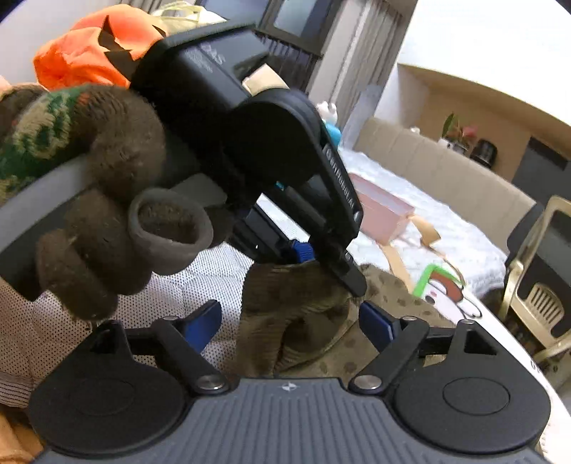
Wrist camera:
Prompt: I'd like the distance from the camera to the surface at x=176, y=454. [metres]
Response: 0.03 meters

Prompt: In terms of depth, which comes first from the camera: the surface at x=481, y=252 or the surface at x=440, y=339?
Response: the surface at x=440, y=339

Prompt: Distance of the surface at x=339, y=18 from the lens in metres?
Response: 1.92 meters

Prompt: dist the surface at x=339, y=18 to the surface at x=481, y=252 in metres?
Response: 2.55 meters

Prompt: Next: depth of the surface at x=364, y=47 minus depth of the surface at x=370, y=155. [metres]
Response: 0.30 meters

